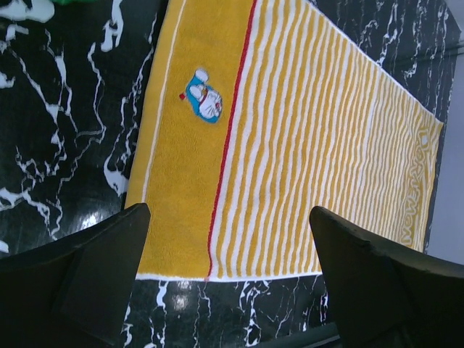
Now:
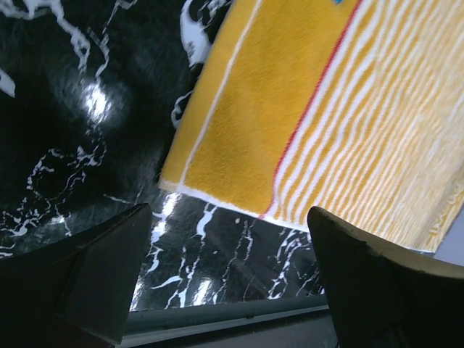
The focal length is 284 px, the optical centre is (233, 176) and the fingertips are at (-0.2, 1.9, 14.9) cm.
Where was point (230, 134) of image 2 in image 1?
[158, 230]
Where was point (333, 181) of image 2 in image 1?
[267, 234]
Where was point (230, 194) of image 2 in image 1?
[173, 270]
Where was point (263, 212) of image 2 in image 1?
[206, 275]
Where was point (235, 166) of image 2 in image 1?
[169, 249]
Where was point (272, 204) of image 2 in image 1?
[213, 268]
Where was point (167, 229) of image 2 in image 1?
[132, 308]
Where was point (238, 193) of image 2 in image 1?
[179, 267]
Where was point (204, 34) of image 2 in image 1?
[122, 175]
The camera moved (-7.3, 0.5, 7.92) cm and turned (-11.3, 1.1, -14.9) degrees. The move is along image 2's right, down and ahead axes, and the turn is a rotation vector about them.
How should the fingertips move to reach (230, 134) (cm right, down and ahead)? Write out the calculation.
Same point in image 1: (158, 230)
Lens distortion: small
Corrected for the turn = (158, 230) rotated by (11.3, -1.1, 14.9) degrees = (149, 153)
Disparity in x = 149 - 230 = -81 px
Pixels from centre = 149 - 233 = -84 px
Depth = (focal length * move right - pixels from centre * move ahead) / disparity = (284 * (-7.3) - (-84) * 7.92) / (-81) = (-2073.2 - (-665.28)) / (-81) = -1407.92 / (-81) = 17.4 cm
Right of the camera = (x - centre x) * depth / focal length = (230 - 233) * 17.4 / 284 = -0.2 cm
Down from the camera = (y - centre y) * depth / focal length = (134 - 176) * 17.4 / 284 = -2.6 cm
Offset = (right, down, depth) - fingertips = (-0.2, -2.6, 17.4) - (-0.2, 1.9, 14.9) = (0.0, -4.5, 2.5) cm
Would closing now pinch that exact spot? no
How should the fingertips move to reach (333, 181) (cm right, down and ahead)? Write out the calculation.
Same point in image 1: (267, 234)
Lens distortion: small
Corrected for the turn = (267, 234) rotated by (11.3, -1.1, 14.9) degrees = (252, 184)
Disparity in x = 252 - 333 = -81 px
Pixels from centre = 252 - 233 = 19 px
Depth = (focal length * move right - pixels from centre * move ahead) / disparity = (284 * (-7.3) - 19 * 7.92) / (-81) = (-2073.2 - 150.48) / (-81) = -2223.68 / (-81) = 27.5 cm
Right of the camera ≈ 9.8 cm
Down from the camera ≈ 0.5 cm
Offset = (right, down, depth) - fingertips = (9.8, 0.5, 27.5) - (-0.2, 1.9, 14.9) = (10.0, -1.4, 12.6) cm
Would closing now pinch that exact spot? no
